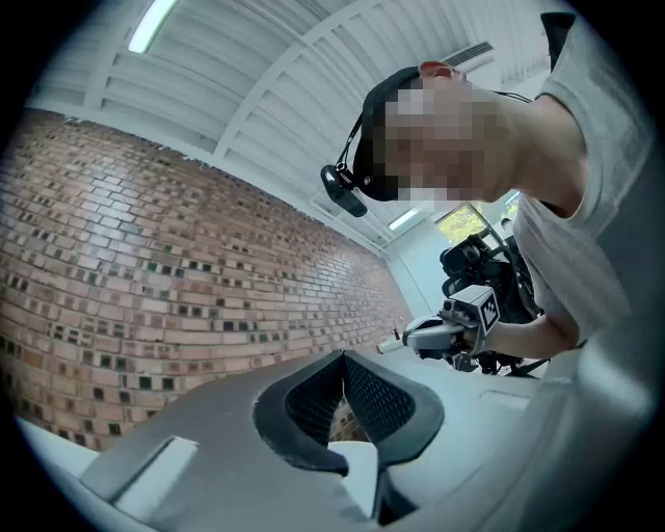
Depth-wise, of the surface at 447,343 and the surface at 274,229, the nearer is the surface at 447,343.
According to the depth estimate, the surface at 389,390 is six centimetres from the camera.
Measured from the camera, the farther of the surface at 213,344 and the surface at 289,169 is the surface at 289,169.
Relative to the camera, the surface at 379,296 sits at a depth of two hundred twenty-three centimetres.
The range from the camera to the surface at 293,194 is one hundred sixty-seven centimetres.
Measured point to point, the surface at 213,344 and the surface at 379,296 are two hundred seven centimetres apart.
